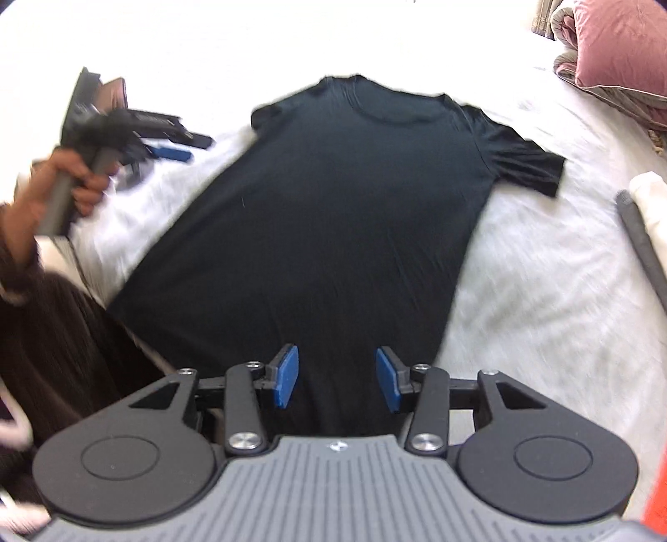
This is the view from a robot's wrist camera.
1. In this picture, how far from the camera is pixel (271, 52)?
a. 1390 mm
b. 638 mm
b
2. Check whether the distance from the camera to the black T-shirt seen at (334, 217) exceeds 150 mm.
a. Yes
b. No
a
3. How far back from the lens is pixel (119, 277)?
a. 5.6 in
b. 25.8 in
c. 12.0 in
c
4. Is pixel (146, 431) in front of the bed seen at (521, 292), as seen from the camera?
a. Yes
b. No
a
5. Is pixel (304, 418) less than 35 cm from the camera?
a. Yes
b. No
a
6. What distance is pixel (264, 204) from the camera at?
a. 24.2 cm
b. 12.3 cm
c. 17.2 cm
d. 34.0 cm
d
